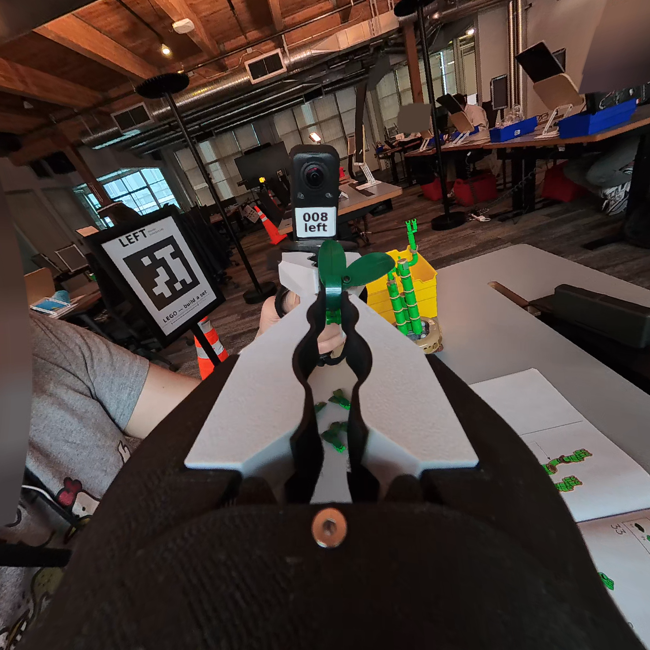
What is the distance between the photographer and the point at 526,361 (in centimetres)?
44.1

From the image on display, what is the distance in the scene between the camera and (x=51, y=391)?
356 mm

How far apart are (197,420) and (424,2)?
3651mm

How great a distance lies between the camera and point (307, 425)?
0.242 feet

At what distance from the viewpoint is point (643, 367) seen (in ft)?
1.212

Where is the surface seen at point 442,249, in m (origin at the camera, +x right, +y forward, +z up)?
(1.125, 2.763, 0.723)

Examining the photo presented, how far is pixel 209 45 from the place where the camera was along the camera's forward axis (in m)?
4.807

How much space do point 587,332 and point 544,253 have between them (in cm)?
32.6

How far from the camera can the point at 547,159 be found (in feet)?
6.501

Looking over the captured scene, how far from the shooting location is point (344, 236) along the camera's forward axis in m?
1.975

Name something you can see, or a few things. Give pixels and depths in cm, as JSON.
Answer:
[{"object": "black case", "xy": [603, 313], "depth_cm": 41.4}, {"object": "instruction booklet", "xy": [535, 423], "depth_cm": 35.7}, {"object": "green bamboo model", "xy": [404, 301], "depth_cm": 48.7}, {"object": "grey table", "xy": [497, 313], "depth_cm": 56.3}]

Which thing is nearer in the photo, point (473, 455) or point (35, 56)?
point (473, 455)

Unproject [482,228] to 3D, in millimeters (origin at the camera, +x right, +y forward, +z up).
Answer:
(1576, 2880, 969)

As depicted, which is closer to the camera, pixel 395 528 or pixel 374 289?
pixel 395 528

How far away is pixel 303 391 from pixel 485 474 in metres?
0.047

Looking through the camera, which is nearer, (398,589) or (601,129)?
(398,589)

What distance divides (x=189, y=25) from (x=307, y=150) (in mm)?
5521

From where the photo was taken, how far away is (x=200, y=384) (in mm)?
86
